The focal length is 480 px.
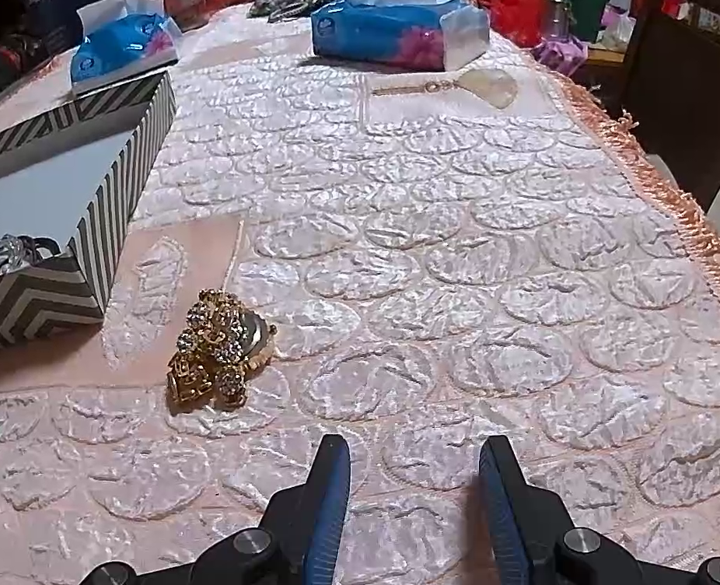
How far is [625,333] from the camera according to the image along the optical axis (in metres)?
0.153

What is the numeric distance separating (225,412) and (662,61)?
899 millimetres

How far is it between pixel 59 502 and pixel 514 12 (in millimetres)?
1863

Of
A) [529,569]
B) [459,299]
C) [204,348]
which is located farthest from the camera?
[459,299]

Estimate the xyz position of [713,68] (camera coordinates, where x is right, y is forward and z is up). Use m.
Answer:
(0.532, 0.534, 0.365)

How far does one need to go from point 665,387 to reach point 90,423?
197 mm

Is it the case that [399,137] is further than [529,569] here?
Yes

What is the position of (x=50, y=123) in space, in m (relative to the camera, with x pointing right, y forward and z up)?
(-0.251, 0.310, 0.139)

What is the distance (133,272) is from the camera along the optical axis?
0.659ft

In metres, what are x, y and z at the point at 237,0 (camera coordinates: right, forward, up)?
(-0.223, 0.707, 0.510)

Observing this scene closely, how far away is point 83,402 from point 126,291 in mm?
57

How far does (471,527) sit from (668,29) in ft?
2.991

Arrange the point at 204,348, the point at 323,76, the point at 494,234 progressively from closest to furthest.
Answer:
the point at 204,348 < the point at 494,234 < the point at 323,76

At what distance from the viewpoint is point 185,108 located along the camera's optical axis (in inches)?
13.76

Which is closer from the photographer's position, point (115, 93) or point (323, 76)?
point (115, 93)

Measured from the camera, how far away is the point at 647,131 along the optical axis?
733 millimetres

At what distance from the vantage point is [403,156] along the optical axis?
9.93 inches

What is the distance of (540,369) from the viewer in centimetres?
14.6

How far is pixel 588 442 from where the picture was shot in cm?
12.4

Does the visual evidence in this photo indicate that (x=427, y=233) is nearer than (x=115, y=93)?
Yes

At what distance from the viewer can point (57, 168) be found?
0.300 meters

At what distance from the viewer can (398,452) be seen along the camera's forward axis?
130mm

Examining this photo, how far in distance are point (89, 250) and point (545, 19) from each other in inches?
72.17
